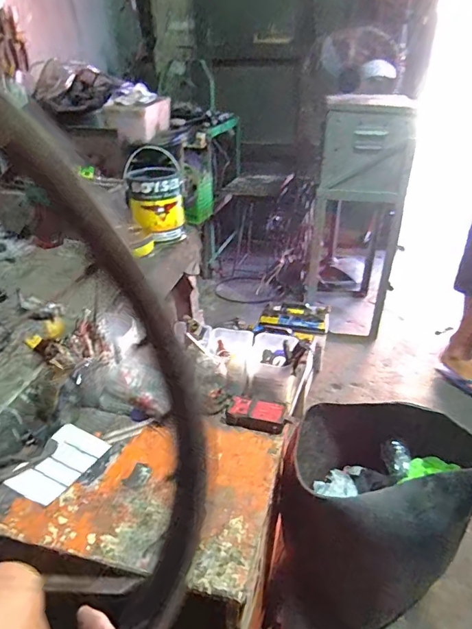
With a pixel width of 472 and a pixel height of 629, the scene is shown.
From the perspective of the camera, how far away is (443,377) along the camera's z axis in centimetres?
165.5

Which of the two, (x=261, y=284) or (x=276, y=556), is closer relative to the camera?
(x=276, y=556)

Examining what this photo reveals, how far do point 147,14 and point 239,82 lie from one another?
1.981 ft

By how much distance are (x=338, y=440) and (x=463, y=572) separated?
0.414m

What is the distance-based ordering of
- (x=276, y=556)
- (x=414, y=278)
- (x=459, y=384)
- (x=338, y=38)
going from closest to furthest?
(x=276, y=556) < (x=459, y=384) < (x=338, y=38) < (x=414, y=278)

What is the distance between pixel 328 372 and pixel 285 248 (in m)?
0.616

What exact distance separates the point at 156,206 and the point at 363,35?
127.7 cm

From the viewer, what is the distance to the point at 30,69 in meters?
1.567

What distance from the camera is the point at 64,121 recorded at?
1375mm

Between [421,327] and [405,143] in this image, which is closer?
[405,143]

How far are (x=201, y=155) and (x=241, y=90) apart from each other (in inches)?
29.44

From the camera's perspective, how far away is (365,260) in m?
2.232

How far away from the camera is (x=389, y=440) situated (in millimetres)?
1001

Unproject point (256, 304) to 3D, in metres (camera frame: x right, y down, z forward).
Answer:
(0.100, -0.049, 2.133)

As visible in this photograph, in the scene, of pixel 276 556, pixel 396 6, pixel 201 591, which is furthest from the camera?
pixel 396 6

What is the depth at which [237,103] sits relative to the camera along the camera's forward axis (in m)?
2.547

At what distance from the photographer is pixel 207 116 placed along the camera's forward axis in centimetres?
213.7

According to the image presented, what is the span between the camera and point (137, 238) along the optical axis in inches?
50.09

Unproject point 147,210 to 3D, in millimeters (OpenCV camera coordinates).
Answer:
(-270, -315, 1310)

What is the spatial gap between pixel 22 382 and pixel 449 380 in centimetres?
147.8

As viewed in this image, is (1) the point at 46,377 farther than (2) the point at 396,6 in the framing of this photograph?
No

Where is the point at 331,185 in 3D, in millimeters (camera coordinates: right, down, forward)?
(350, -476, 1589)

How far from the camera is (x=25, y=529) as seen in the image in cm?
63.4
